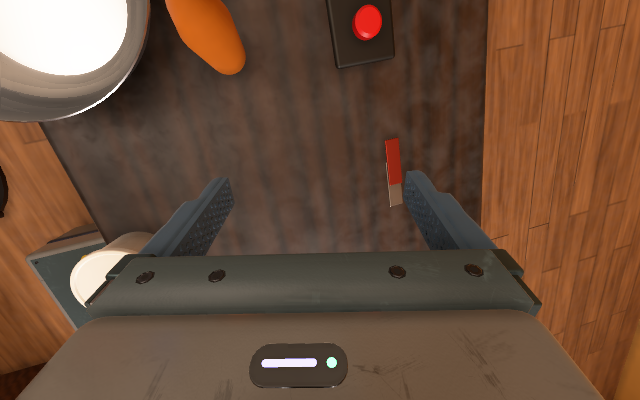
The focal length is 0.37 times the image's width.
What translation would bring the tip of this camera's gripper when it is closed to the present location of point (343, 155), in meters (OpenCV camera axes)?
(0.043, -0.071, 0.286)

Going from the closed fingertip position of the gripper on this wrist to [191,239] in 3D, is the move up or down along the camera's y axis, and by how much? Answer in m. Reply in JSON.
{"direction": "down", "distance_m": 0.026}

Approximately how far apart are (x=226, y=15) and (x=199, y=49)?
1.59 inches

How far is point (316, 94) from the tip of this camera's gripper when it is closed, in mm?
295

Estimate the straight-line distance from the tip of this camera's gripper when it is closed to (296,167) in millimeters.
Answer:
284

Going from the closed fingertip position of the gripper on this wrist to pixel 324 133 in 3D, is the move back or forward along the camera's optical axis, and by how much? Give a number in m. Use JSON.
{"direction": "forward", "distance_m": 0.268}

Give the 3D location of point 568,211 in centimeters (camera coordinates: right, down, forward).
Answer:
(151.0, 7.0, 153.9)

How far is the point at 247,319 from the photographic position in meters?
0.059

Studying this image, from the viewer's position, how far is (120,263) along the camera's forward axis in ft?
0.298

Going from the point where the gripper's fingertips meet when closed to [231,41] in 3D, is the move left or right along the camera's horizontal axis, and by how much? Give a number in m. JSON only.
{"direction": "left", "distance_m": 0.088}

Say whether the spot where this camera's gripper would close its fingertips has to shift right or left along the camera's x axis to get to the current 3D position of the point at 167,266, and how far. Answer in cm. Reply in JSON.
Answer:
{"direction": "left", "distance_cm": 4.4}

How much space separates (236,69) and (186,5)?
18.7 cm

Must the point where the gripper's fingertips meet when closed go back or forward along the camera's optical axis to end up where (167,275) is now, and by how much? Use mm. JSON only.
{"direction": "back", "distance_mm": 91}

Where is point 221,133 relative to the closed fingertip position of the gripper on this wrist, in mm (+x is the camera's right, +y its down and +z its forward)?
(-154, -98, 238)

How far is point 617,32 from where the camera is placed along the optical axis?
4.032 feet

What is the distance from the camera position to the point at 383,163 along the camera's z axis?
46.8 cm

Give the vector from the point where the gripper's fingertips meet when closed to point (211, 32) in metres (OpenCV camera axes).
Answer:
(-0.092, -0.137, 0.055)

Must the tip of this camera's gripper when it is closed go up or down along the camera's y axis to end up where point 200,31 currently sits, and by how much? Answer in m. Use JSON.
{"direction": "up", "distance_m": 0.132}

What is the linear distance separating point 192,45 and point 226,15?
42 mm

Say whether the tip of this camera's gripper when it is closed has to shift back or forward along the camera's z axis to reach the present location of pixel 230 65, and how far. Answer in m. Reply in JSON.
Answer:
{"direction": "forward", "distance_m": 0.158}
